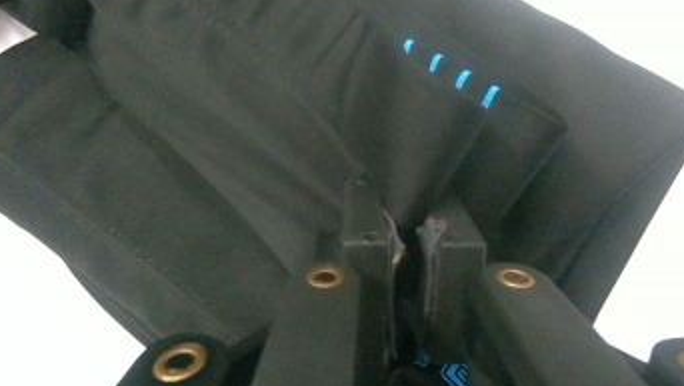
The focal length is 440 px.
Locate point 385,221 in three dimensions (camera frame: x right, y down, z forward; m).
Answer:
(0.008, 0.005, 0.083)

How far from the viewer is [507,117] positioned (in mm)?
90

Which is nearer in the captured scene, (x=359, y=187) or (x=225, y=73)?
(x=359, y=187)

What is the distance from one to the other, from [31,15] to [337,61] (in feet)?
0.366

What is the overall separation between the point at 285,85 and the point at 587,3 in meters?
0.115

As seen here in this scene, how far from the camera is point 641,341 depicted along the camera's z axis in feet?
0.318

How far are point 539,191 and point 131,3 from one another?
0.136 m

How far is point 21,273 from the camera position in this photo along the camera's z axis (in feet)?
0.454

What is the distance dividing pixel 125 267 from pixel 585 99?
4.68 inches

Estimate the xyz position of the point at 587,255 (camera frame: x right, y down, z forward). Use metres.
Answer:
(0.052, 0.013, 0.090)

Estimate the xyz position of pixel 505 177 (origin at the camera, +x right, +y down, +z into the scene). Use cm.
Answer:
(3.4, -0.3, 9.0)

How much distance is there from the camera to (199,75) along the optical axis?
0.430ft

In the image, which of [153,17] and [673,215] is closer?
[673,215]

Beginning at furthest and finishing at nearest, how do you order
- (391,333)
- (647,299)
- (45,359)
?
(45,359), (647,299), (391,333)

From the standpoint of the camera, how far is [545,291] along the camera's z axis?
0.069 metres

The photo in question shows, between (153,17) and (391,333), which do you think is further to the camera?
(153,17)

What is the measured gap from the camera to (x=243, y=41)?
0.122m

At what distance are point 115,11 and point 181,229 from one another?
8.1cm

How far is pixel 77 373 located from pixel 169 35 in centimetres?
10.2

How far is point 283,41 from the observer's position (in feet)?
0.392

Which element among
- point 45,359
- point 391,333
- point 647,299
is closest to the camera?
point 391,333

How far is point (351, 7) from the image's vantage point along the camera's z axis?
11.6 cm

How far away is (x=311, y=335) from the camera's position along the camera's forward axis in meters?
0.059
